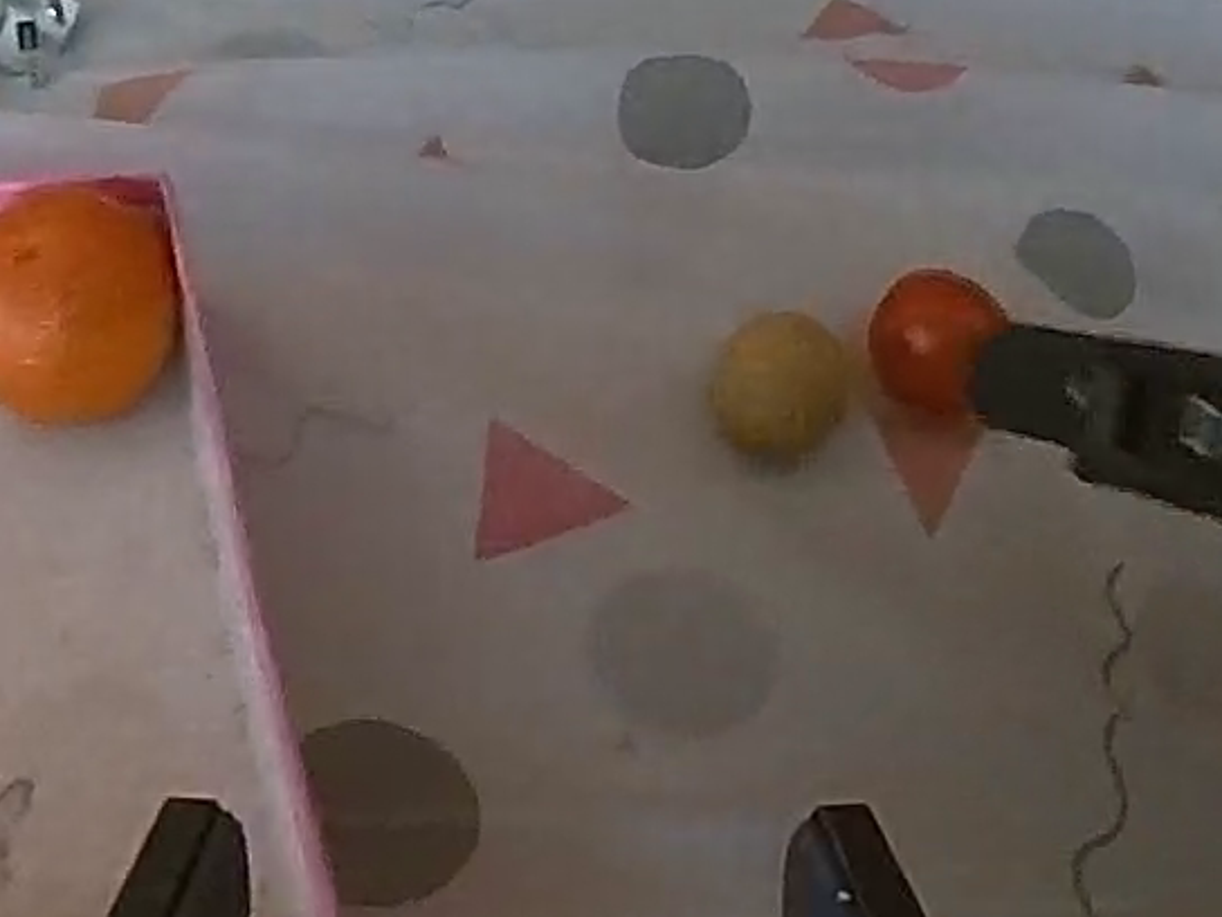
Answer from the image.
The tan round fruit at <776, 387> vs the orange at <66, 315>: smaller in real life is the tan round fruit.
To be horizontally centred in the photo, the orange at <66, 315> would need to move right.
direction to move the orange at <66, 315> to reach the tan round fruit at <776, 387>, left or right: right
